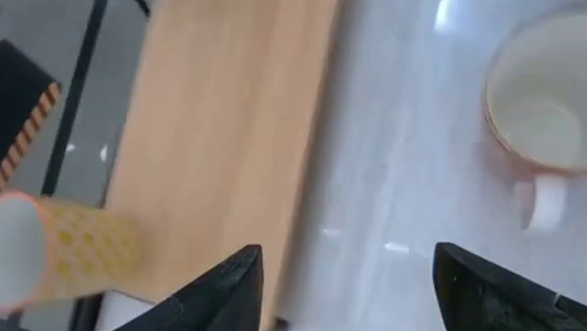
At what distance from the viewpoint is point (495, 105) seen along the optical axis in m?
0.232

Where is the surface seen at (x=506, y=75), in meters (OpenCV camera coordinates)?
(0.122, -0.051, 0.231)

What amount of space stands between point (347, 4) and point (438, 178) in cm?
19.1

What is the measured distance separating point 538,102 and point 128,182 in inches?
14.57

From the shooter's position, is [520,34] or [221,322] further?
[520,34]

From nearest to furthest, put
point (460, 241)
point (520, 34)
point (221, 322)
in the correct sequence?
1. point (221, 322)
2. point (520, 34)
3. point (460, 241)

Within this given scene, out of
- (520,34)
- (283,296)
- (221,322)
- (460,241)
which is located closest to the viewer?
(221,322)

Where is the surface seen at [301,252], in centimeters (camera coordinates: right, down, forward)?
(0.7, 8.0, 37.4)

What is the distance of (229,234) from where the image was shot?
0.349 metres

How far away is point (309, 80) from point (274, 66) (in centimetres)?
3.7

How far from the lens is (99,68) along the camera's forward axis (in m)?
1.613

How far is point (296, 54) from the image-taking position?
1.185 ft

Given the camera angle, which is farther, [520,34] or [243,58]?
[243,58]

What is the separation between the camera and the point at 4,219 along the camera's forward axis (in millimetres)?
294

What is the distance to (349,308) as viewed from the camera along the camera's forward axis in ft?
1.147

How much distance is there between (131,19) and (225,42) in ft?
4.598

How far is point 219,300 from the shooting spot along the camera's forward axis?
70mm

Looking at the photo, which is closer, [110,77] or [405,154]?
[405,154]

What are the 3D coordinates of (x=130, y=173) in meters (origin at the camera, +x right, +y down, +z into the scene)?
(-0.154, 0.008, 0.394)

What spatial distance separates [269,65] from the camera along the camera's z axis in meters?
0.368

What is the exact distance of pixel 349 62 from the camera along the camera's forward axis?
39.3 centimetres

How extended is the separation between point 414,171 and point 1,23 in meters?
2.126

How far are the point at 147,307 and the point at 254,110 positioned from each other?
0.229 metres
